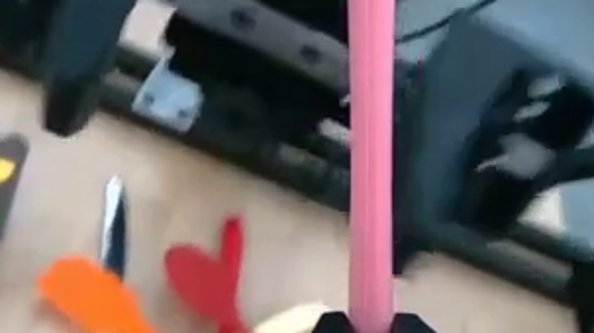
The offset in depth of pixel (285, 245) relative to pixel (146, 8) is -0.128 m.
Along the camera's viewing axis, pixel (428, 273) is 0.546 m out.
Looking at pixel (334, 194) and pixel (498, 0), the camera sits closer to pixel (334, 194).
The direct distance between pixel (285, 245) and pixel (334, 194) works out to 0.070 m.
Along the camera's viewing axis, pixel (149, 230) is 0.473 m out.
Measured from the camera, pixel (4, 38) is 0.159 m away.
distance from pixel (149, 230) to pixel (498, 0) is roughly 2.921 m
